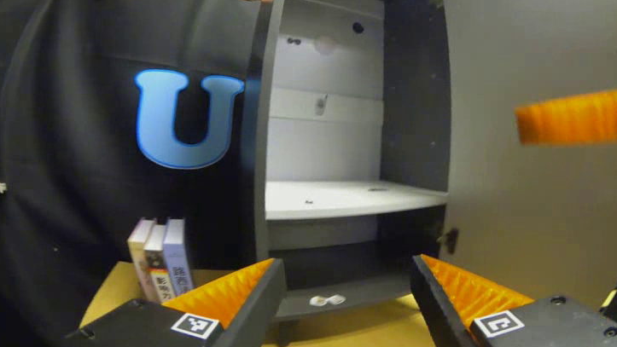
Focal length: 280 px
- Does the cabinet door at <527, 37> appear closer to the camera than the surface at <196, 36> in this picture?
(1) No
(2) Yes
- 2
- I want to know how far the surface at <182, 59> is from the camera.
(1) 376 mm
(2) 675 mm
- 2
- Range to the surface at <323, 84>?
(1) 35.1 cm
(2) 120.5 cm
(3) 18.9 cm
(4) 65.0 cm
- 4
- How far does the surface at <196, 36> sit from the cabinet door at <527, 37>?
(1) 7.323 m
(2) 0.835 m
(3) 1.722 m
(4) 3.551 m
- 2
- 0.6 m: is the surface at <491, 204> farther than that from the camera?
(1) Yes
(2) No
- 2
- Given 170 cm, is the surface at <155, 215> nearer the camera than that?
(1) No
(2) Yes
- 2
